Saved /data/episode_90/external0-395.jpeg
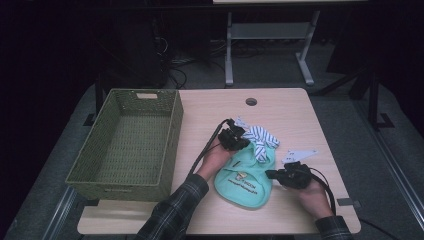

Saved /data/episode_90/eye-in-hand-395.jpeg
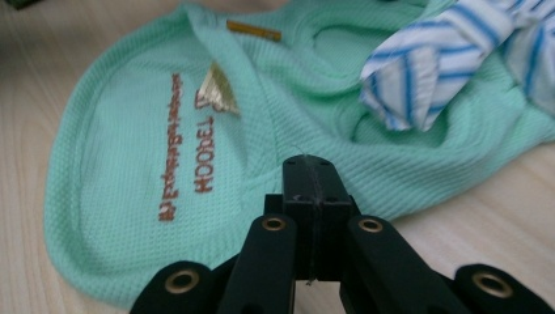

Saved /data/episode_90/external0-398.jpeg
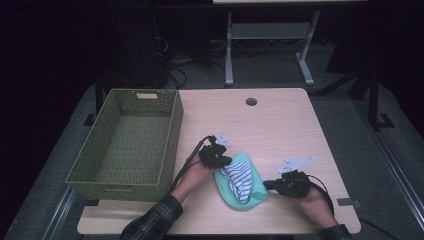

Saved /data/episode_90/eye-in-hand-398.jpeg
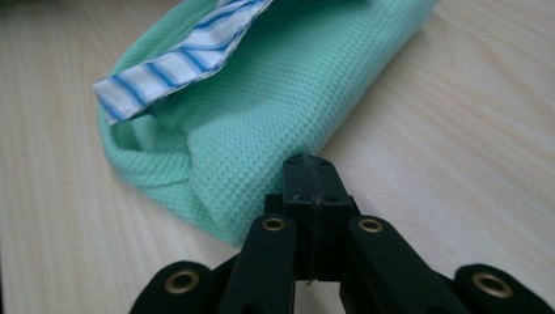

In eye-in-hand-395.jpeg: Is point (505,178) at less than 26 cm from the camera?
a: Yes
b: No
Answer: a
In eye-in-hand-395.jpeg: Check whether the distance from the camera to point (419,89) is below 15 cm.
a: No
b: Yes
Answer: b
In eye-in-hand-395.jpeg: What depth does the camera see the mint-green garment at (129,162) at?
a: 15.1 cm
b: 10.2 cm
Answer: a
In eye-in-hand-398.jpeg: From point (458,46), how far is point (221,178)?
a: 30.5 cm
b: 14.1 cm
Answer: b
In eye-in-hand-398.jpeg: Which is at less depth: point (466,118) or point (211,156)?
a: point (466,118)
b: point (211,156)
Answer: b
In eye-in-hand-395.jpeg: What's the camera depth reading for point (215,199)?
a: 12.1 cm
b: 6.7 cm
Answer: a
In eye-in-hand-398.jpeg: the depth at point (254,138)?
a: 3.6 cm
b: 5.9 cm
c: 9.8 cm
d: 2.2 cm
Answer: c
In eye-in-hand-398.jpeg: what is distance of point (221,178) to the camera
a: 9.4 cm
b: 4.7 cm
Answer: a
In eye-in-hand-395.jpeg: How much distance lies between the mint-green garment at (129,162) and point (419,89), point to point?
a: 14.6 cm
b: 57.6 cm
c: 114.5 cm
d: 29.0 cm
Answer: a
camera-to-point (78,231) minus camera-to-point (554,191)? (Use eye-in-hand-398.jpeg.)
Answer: 2.6 cm
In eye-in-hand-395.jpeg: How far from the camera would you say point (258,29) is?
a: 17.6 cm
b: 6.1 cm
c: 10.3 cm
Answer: a
